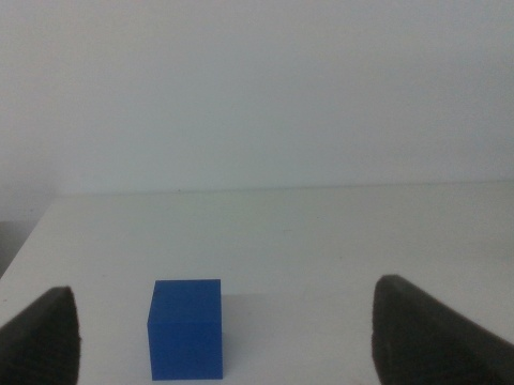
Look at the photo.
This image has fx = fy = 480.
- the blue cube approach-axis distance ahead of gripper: 167 millimeters
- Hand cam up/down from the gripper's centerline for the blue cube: down
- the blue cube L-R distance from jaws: 23 millimeters to the left
